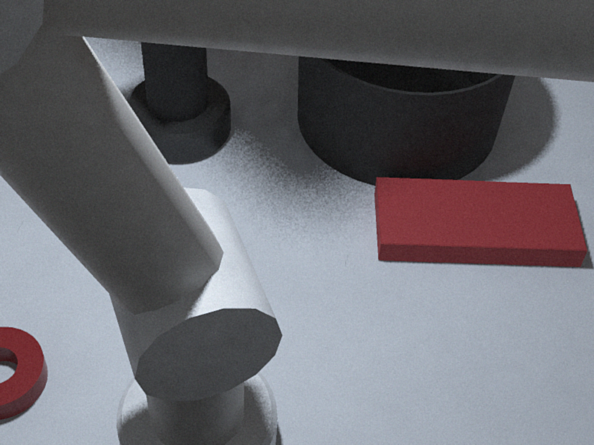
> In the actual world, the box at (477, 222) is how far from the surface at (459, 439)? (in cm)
approx. 19.5 centimetres
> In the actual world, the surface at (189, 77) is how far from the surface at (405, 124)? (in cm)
approx. 19.0 centimetres
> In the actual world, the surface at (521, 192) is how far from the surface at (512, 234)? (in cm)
approx. 5.2 centimetres
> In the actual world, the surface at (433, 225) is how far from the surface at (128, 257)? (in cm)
approx. 38.6 centimetres
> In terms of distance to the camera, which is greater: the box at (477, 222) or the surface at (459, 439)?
the box at (477, 222)
